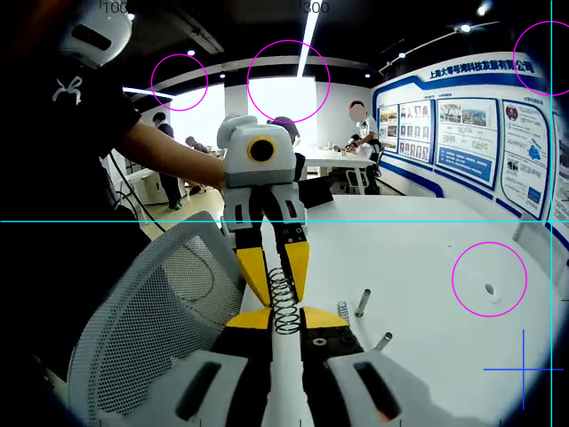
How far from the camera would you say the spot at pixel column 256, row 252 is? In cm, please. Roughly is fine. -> 15 cm
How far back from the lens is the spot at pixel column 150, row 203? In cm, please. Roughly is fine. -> 314 cm
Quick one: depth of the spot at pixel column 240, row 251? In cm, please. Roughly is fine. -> 15 cm
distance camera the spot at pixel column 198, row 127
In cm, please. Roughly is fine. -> 416 cm
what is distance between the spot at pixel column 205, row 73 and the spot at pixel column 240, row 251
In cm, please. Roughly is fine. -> 470 cm
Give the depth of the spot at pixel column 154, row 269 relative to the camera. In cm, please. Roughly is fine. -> 22 cm
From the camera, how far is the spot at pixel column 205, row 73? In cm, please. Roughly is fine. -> 295 cm
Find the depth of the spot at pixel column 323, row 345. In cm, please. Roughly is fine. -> 7 cm
